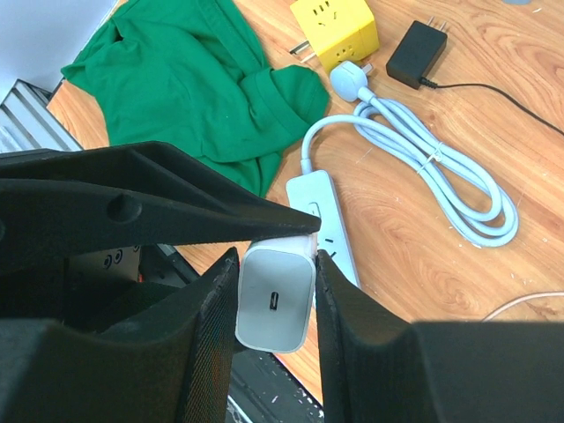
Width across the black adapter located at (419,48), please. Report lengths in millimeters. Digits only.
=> 37
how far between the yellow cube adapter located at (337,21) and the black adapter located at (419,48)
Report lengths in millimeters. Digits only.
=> 80
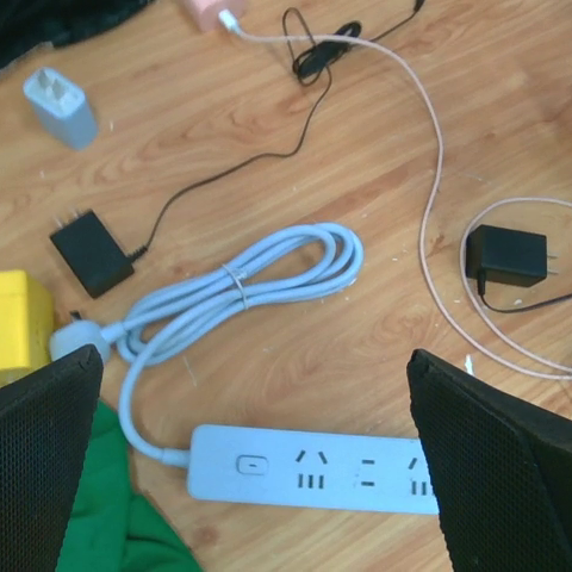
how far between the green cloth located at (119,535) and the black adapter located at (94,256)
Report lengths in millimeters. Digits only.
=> 172
